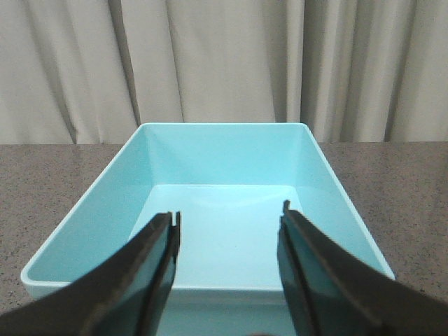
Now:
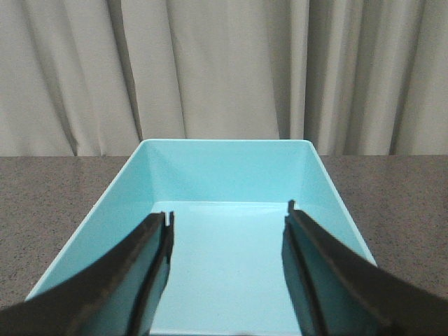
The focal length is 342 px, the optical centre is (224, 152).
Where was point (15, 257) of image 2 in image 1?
[16, 236]
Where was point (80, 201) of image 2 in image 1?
[79, 185]
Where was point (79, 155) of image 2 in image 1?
[78, 142]
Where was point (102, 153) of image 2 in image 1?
[101, 141]
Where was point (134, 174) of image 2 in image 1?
[133, 156]
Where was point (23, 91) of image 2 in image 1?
[22, 78]
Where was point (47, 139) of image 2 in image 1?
[47, 127]
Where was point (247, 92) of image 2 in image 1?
[244, 79]
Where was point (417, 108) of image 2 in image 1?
[412, 95]
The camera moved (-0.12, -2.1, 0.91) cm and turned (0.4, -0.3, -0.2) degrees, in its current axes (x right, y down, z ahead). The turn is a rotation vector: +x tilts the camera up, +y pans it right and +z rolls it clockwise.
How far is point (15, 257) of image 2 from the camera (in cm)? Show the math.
In image 1: (16, 236)
Lens distortion: small
With the camera's turn undone = (16, 236) rotated by (-0.4, 0.3, 0.2) degrees = (18, 238)
Disparity in y = 238 - 257 = -19 px
Pixels from centre = 238 - 152 = 86 px
Depth = (focal length * move down - pixels from centre * move ahead) / disparity = (342 * (-2.1) - 86 * 0.91) / (-19) = (-718.2 - 78.26) / (-19) = -796.46 / (-19) = 41.9 cm
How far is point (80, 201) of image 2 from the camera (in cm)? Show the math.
In image 1: (79, 185)
Lens distortion: small
With the camera's turn undone = (79, 185) rotated by (-0.4, 0.3, 0.2) degrees = (81, 187)
Disparity in y = 187 - 201 = -14 px
Pixels from centre = 187 - 152 = 35 px
Depth = (focal length * move down - pixels from centre * move ahead) / disparity = (342 * (-2.1) - 35 * 0.91) / (-14) = (-718.2 - 31.85) / (-14) = -750.05 / (-14) = 53.6 cm
